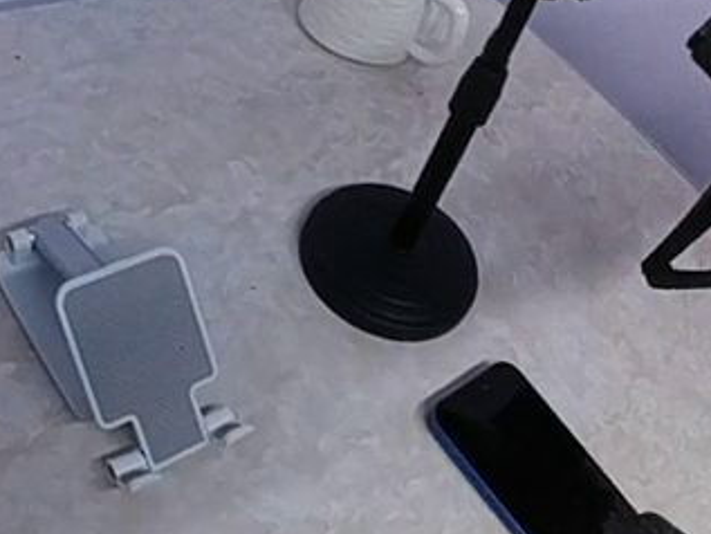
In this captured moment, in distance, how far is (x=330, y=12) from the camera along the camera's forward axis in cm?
59.2

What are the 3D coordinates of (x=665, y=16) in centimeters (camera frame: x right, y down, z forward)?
(31.4, -24.0, 72.5)

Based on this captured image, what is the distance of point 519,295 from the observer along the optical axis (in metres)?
0.509

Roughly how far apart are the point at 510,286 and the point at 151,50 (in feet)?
0.982

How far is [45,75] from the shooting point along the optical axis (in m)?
0.489

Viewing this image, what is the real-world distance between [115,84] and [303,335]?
0.221m

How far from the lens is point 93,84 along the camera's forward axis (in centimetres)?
49.9

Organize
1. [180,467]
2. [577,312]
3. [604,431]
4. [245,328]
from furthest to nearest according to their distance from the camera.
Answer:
[577,312] > [604,431] > [245,328] > [180,467]

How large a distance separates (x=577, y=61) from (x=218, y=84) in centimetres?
44.6

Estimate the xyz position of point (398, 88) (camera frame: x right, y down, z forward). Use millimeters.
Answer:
(35, -139, 612)

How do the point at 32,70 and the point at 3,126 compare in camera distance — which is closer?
the point at 3,126

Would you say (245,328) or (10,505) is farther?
(245,328)

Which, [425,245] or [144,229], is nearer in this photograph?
[144,229]

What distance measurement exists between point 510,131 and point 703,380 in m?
0.247

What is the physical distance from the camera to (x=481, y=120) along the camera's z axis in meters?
0.400

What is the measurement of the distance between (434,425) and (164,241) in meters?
0.180

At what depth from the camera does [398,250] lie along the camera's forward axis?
18.53 inches

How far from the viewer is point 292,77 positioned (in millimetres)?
575

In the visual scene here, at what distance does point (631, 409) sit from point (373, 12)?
0.340 m

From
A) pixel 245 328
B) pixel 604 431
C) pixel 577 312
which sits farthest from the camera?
pixel 577 312

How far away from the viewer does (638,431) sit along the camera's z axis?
1.540 ft

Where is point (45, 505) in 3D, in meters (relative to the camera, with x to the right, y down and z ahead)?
(-0.134, 0.109, 0.323)

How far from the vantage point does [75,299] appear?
0.322 metres
